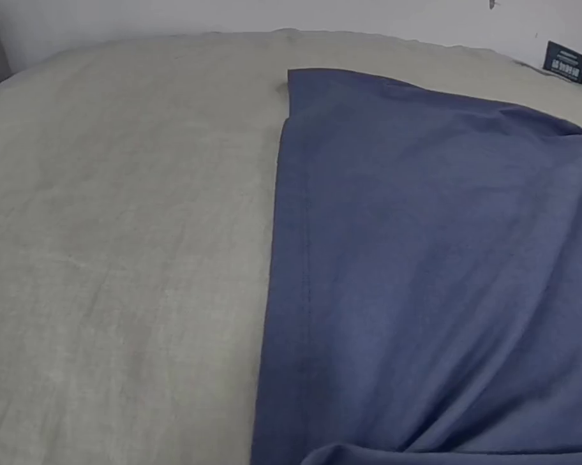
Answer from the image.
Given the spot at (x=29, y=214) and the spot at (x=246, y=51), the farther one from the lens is the spot at (x=246, y=51).
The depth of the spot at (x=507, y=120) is 363 mm.
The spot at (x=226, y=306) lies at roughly 165 mm from the camera.
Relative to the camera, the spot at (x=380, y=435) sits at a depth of 124 mm.
